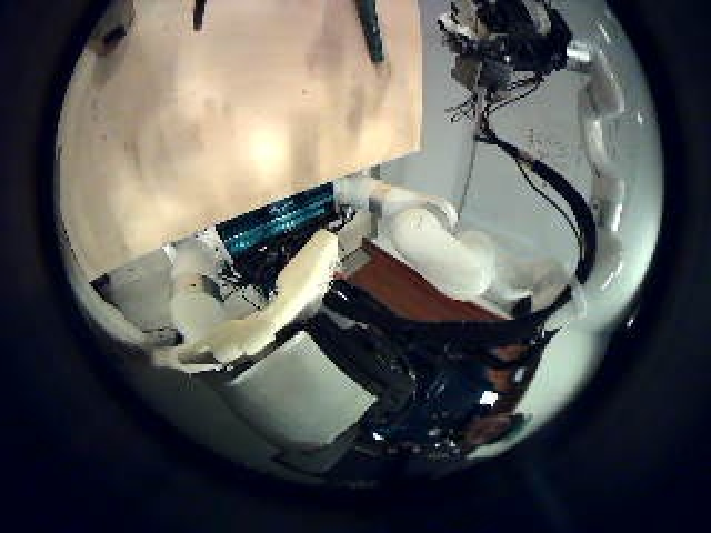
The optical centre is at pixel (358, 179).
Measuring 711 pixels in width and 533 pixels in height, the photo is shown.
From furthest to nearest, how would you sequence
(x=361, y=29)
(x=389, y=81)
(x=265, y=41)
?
1. (x=389, y=81)
2. (x=361, y=29)
3. (x=265, y=41)

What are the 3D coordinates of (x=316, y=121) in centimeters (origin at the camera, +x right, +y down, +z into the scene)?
(-9.1, -12.9, 34.9)

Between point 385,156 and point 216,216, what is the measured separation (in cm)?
49.4

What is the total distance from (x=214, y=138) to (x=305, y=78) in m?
0.206

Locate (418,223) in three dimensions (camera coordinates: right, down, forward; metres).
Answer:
(0.112, 0.079, 0.295)

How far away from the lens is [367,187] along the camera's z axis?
1.458 feet

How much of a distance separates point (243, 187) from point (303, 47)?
300 millimetres

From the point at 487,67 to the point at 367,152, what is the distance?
1.228 ft

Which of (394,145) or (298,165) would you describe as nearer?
(298,165)

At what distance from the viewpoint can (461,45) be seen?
164 mm

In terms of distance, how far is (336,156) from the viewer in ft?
1.366

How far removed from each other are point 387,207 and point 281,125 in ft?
0.957

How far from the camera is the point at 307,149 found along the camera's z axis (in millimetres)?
356

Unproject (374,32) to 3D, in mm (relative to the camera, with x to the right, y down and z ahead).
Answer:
(41, -372, 333)

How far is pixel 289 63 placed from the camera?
0.266m

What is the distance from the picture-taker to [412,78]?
54.2cm

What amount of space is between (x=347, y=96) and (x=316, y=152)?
15.6 centimetres

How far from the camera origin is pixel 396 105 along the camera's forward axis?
20.58 inches

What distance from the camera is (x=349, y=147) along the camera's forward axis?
43.9cm

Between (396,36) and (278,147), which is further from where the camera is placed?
(396,36)

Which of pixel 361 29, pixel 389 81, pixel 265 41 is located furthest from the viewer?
pixel 389 81

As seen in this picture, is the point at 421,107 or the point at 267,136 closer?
the point at 267,136

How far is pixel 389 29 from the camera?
15.69 inches
